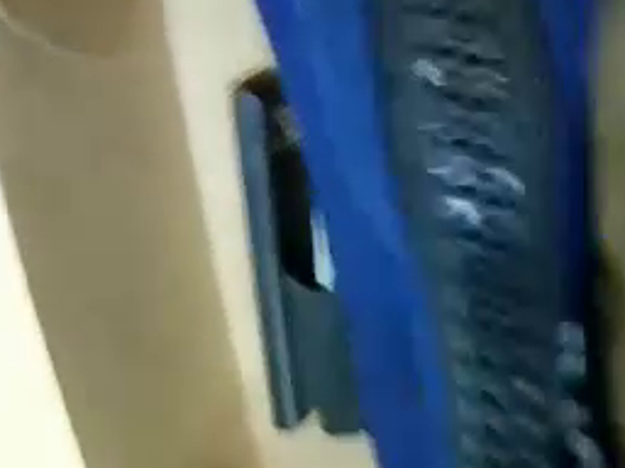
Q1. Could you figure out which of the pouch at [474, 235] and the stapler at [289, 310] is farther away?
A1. The stapler is further away.

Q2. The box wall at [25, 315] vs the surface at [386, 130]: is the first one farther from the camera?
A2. yes

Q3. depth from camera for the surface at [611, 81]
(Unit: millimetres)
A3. I'd estimate 233 millimetres.

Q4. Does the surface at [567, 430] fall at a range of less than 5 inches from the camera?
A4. no

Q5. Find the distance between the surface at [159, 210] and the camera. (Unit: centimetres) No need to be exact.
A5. About 30 centimetres from the camera.

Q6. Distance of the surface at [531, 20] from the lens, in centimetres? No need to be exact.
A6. The camera is 15 centimetres from the surface at [531, 20].

